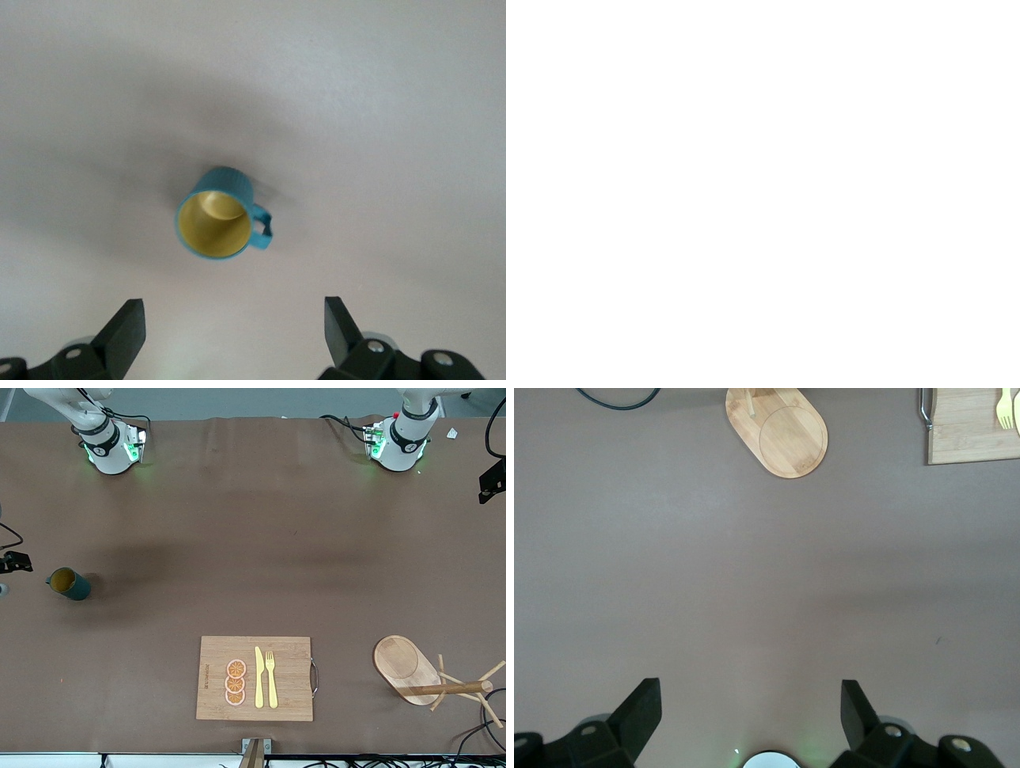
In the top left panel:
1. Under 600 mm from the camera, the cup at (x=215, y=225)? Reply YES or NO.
YES
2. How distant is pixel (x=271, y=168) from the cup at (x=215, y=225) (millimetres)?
Around 103 mm
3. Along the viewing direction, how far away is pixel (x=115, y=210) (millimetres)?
Around 418 mm
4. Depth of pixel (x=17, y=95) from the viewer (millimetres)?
Around 372 mm
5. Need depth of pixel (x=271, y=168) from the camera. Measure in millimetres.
Around 388 mm
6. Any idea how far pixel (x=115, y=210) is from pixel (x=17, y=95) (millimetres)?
Around 180 mm
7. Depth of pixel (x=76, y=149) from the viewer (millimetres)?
Around 391 mm
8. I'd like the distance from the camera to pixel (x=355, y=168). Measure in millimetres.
Around 382 mm
